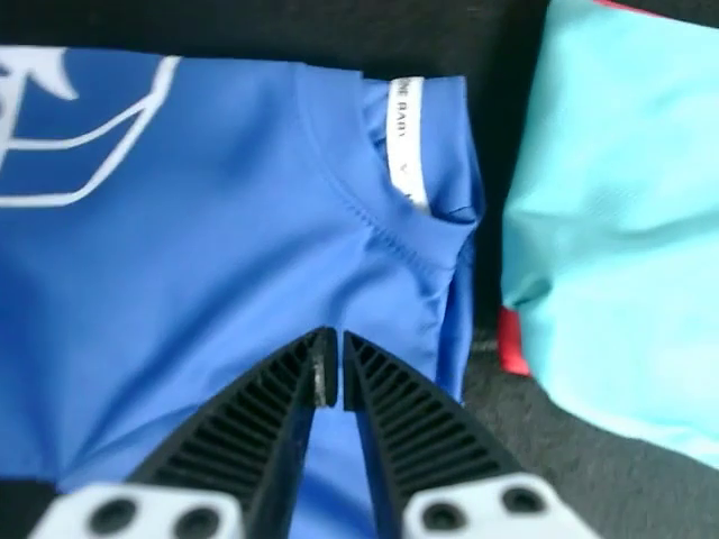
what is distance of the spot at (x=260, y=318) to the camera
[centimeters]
Close to 20.0cm.
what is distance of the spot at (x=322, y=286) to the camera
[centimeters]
Close to 20.3cm.
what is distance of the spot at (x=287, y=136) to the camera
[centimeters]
Close to 20.2cm.
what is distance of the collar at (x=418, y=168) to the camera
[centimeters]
Close to 19.9cm.
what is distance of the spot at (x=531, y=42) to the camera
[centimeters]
Close to 20.9cm.
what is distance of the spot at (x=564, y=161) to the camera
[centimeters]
Close to 17.3cm.
